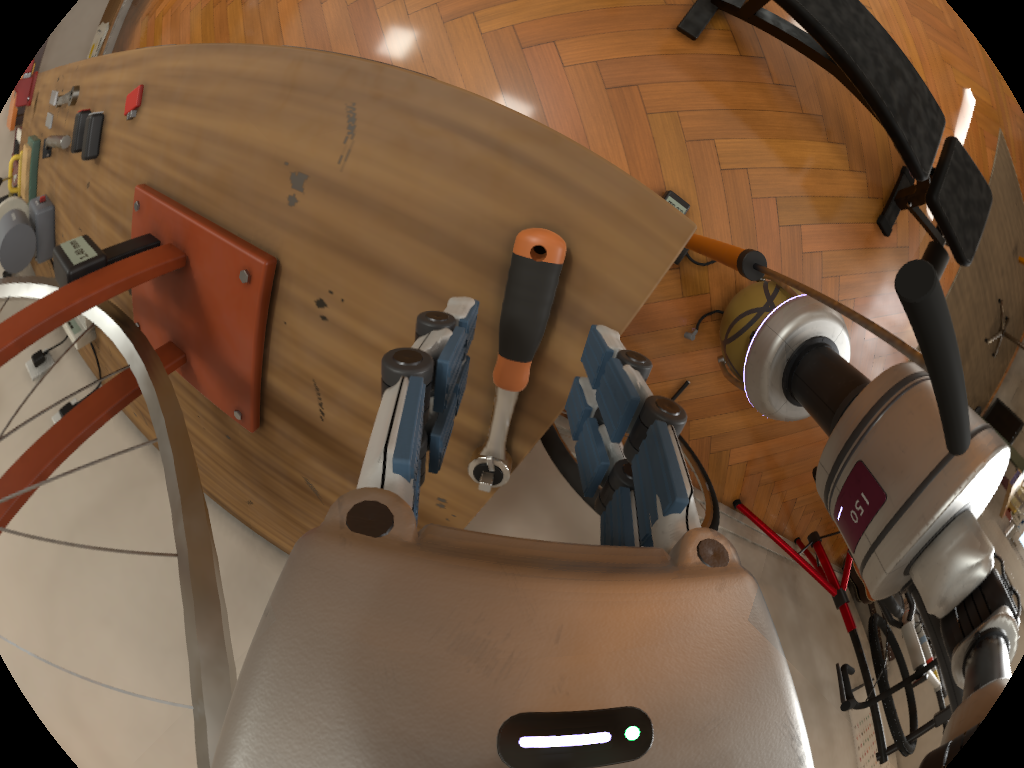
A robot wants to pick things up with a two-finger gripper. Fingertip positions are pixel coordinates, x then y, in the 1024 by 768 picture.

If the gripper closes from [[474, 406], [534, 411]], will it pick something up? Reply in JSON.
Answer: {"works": true}

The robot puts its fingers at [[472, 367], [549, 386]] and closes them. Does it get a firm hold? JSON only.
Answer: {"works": true}

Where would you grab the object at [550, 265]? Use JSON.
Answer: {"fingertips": [[479, 366], [543, 381]]}

